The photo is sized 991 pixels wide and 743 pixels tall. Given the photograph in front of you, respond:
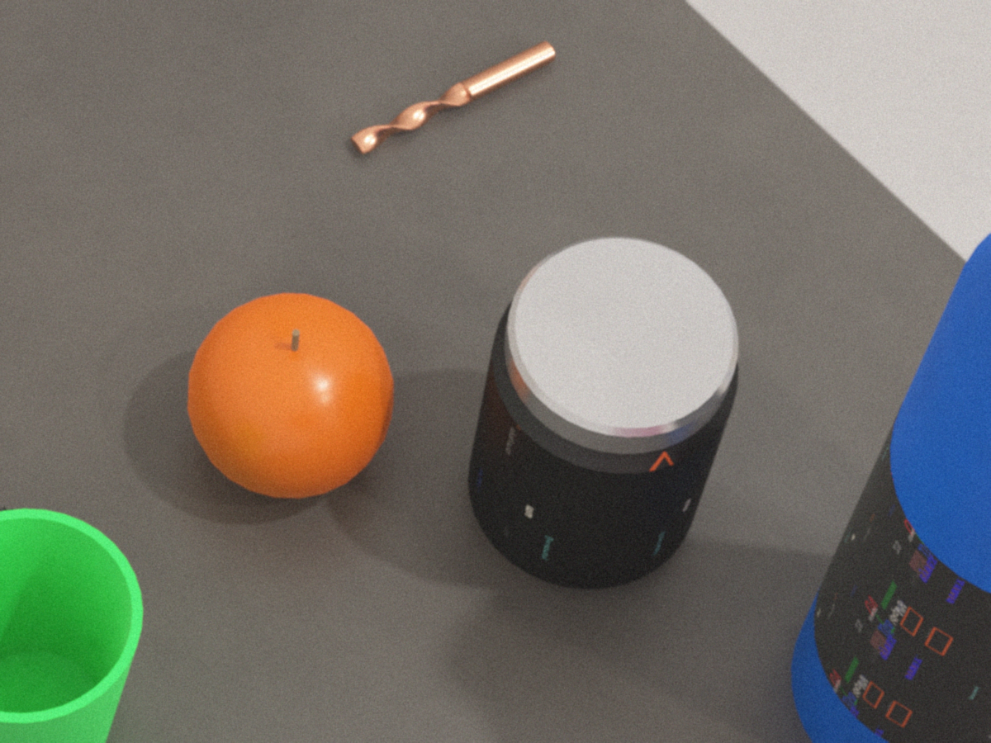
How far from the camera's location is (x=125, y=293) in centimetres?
104.2

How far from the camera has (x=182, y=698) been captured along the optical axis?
0.969 metres

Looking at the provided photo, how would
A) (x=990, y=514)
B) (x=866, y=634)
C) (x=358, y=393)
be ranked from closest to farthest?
(x=990, y=514)
(x=866, y=634)
(x=358, y=393)

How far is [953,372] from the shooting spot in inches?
31.25

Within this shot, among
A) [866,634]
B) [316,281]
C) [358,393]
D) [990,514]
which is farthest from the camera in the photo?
[316,281]

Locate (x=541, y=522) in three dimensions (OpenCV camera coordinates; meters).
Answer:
(0.015, 0.049, 0.963)

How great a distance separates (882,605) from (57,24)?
39.8 cm

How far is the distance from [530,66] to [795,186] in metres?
0.107

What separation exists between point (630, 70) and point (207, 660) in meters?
0.287

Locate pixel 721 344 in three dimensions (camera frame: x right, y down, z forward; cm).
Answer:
(7.0, -0.8, 92.7)

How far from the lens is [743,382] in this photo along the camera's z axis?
3.441 ft

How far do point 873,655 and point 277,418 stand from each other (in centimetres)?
20.5

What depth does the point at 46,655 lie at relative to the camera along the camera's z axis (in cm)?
96.7

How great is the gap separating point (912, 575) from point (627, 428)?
0.334ft

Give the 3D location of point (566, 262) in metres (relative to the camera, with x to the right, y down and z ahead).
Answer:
(0.022, -0.034, 0.936)

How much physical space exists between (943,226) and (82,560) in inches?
40.75

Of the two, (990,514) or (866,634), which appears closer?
(990,514)

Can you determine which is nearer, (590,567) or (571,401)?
(571,401)

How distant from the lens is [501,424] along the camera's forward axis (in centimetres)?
94.2

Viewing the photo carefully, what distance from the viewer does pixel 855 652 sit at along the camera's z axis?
922mm

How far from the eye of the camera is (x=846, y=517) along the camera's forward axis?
1.026 metres

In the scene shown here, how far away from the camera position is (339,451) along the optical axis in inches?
38.14
